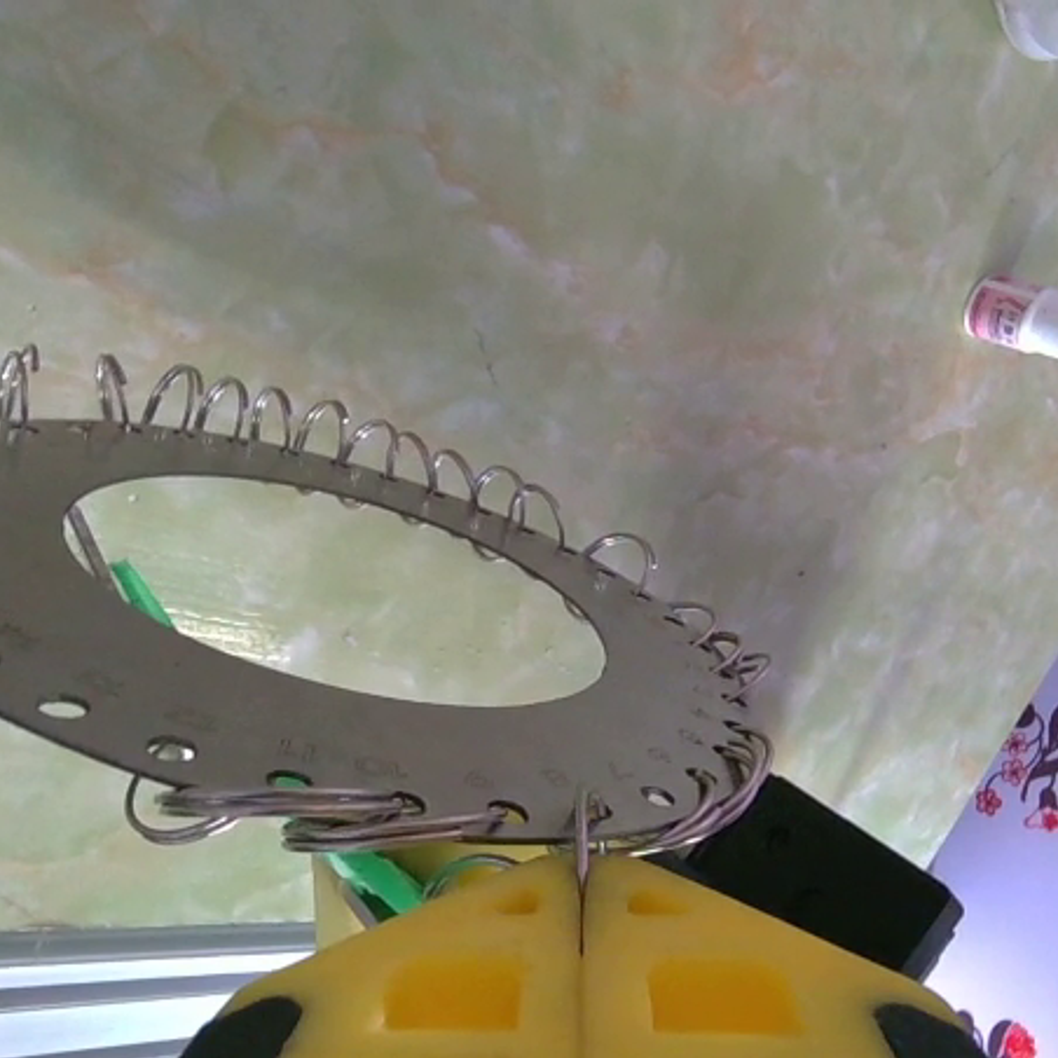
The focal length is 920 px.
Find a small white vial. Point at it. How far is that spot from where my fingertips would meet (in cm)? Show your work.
Where the fingertips would meet: at (581, 848), depth ≈ 9.5 cm
Small white vial: at (1010, 314), depth ≈ 41.1 cm
Forward = object depth - fingertip depth = 41.1 - 9.5 = 31.6 cm
Right of the fingertips ≈ 19.6 cm
Down from the fingertips ≈ -14.0 cm
Total distance = sqrt(forward^2 + right^2 + down^2) = sqrt(31.6^2 + 19.6^2 + (-14.0)^2) = 39.7 cm
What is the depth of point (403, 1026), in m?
0.071
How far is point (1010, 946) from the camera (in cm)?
69.8
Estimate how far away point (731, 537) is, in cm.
40.1
